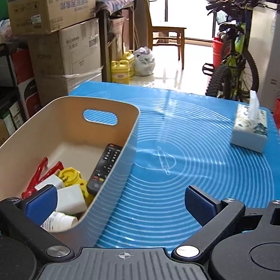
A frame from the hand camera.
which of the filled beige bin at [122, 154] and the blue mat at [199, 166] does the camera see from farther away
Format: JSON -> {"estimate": "blue mat"}
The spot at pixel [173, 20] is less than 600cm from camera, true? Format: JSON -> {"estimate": true}
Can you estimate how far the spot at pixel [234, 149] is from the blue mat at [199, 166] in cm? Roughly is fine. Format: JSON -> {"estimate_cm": 12}
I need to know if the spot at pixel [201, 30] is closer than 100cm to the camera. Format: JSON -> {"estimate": false}
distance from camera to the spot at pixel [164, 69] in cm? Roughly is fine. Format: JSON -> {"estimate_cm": 212}
